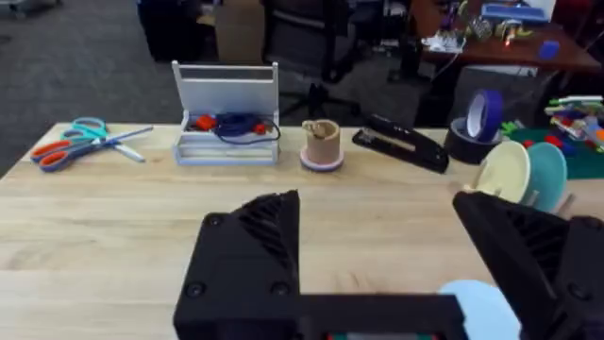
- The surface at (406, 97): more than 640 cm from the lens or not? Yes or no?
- no
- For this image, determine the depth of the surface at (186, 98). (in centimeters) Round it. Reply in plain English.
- Looking through the camera, the surface at (186, 98) is about 65 cm away.
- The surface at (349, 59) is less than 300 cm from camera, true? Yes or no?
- yes
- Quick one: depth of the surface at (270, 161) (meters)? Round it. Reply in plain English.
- The depth of the surface at (270, 161) is 0.63 m.
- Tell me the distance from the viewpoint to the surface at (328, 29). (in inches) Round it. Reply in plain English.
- In this image, the depth of the surface at (328, 29) is roughly 70 in.
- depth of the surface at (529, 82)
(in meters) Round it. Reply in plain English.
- Measured from the camera, the surface at (529, 82) is 2.89 m away.
